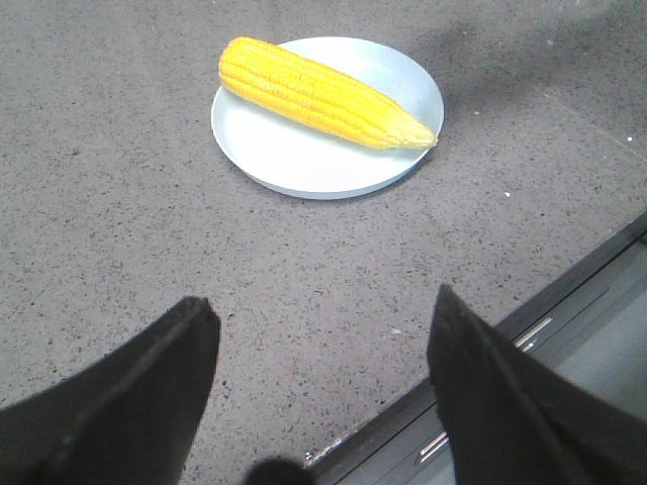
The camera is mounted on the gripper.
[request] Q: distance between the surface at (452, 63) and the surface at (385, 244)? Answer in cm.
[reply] 21.1 cm
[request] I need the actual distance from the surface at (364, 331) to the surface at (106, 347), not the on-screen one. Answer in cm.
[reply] 15.4 cm
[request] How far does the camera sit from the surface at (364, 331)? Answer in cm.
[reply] 29.7 cm
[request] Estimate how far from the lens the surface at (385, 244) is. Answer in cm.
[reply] 33.5 cm
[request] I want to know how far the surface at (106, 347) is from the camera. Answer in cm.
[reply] 29.8 cm
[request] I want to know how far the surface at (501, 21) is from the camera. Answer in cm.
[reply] 48.7 cm
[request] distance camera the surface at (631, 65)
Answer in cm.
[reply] 44.0 cm
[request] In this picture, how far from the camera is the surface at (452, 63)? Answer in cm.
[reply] 45.2 cm
